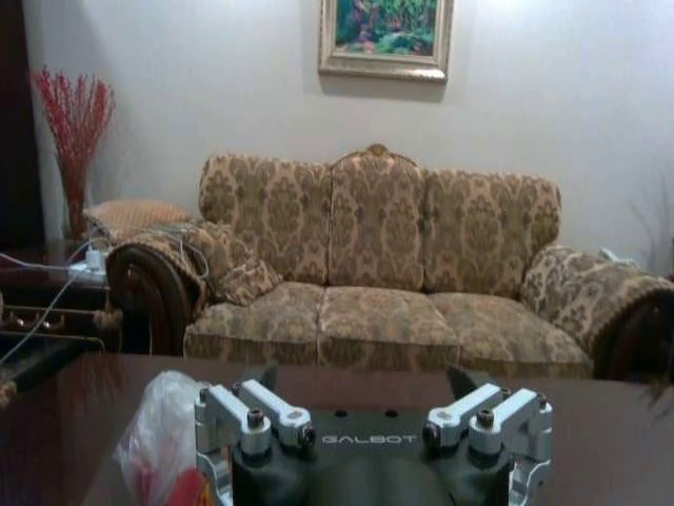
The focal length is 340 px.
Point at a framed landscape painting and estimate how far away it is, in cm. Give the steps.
Location: (371, 37)
Edge pixels: (321, 34), (449, 41)
Apparent size = sqrt((449 - 321)^2 + (41 - 34)^2) = 128 px
Real size ≈ 76.2 cm
Distance from the camera = focal length * real size / apparent size = 340 * 76.2 / 128 = 202.4 cm
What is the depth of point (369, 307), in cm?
149.5
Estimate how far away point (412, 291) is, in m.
1.872
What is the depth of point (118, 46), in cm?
206.2
